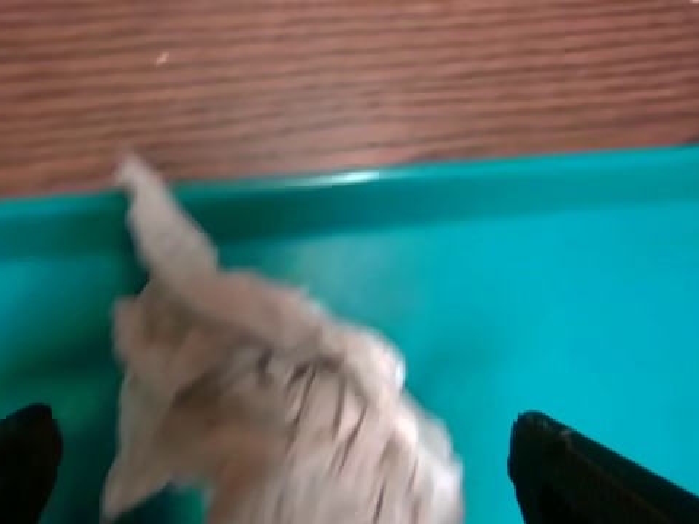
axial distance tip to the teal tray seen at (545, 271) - 5.2 centimeters
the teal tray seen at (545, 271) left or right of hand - right
